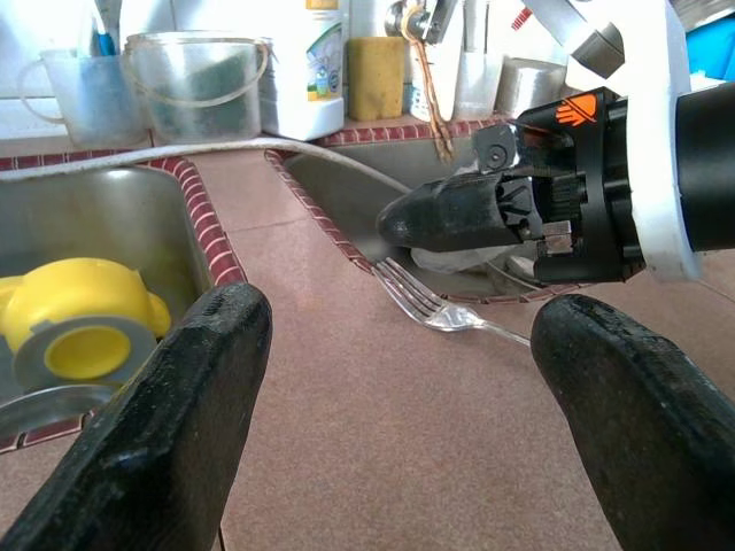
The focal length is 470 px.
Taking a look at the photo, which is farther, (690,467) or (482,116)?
(482,116)

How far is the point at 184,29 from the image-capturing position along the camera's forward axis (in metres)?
0.470

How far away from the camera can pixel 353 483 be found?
6.03 inches

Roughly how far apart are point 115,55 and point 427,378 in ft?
1.309

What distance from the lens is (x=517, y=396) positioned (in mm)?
189

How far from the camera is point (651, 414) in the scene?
6.5 centimetres

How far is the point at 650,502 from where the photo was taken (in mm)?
66

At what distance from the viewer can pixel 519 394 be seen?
0.189 meters

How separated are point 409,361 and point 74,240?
0.379m

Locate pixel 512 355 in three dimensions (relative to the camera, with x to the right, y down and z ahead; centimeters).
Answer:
(6.5, 3.8, 20.9)

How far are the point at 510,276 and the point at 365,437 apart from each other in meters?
0.410

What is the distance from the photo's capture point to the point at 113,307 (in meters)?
0.358

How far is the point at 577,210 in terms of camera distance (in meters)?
0.145

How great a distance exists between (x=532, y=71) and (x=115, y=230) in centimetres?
52.0

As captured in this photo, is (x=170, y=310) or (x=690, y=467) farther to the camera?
(x=170, y=310)

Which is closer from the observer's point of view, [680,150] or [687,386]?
[687,386]

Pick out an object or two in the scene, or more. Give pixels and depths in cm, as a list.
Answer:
- metal fork [442,312]: 23.5 cm

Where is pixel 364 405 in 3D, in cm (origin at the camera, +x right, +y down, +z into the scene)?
(-0.2, 5.3, 18.2)
